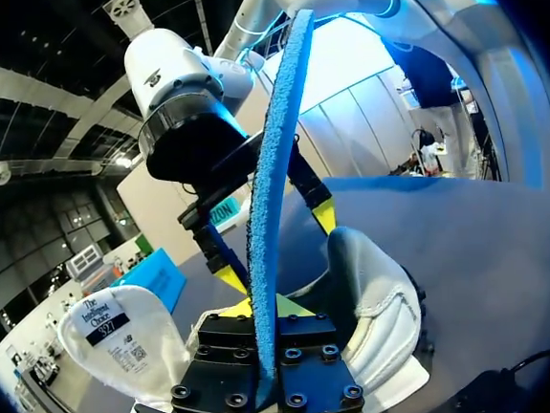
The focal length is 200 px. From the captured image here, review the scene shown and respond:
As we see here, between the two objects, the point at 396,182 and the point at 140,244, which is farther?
the point at 140,244

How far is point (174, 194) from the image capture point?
2142 mm

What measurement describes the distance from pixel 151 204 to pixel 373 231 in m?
2.463

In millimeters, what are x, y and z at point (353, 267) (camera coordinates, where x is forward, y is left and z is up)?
(90, -38, -29)

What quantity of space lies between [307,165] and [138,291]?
0.158 m

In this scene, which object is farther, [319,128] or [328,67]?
[319,128]

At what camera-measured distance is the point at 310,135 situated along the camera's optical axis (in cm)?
204.7

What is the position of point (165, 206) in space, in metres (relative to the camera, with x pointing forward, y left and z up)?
(2.144, 1.298, 0.019)

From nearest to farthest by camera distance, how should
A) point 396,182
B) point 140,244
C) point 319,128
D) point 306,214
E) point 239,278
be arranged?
point 239,278 → point 396,182 → point 306,214 → point 319,128 → point 140,244

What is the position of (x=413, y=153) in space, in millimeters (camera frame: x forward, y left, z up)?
(2162, -1840, 729)

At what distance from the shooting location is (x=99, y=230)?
4760 millimetres

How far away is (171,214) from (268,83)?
1.828 metres

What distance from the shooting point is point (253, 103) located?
1.913 metres

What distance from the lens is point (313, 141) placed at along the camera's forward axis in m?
2.057

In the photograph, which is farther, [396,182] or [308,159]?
[308,159]

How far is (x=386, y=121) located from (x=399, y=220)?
8.013 ft

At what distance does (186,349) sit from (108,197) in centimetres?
764.4

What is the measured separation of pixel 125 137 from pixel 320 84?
668.7 centimetres

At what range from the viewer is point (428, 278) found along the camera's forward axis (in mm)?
153

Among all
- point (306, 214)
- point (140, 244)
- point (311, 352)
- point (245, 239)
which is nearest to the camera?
point (311, 352)

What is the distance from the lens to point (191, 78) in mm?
158

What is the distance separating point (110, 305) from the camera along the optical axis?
3.32 inches

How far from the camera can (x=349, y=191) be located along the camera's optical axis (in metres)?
0.515
